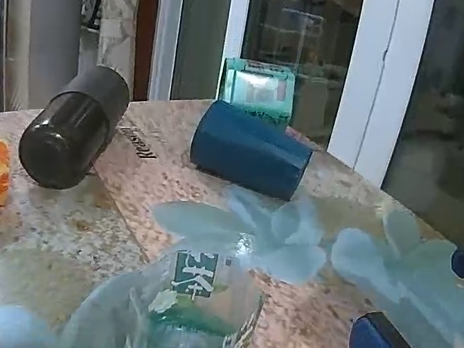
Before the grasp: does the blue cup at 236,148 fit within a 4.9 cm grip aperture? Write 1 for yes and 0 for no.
0
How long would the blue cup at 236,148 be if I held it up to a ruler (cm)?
Roughly 11.5 cm
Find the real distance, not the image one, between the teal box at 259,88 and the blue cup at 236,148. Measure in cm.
Roughly 13.4 cm
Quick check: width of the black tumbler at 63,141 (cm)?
Roughly 7.1 cm
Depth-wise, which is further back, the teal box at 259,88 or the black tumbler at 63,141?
The teal box
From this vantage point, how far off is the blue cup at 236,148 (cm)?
Roughly 42.3 cm
